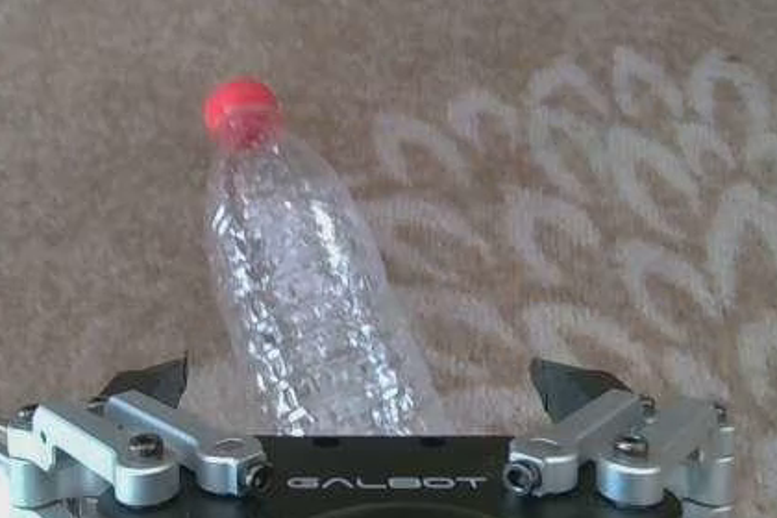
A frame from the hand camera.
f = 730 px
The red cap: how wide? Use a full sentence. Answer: From the image, the width of the red cap is estimated at 32 mm.
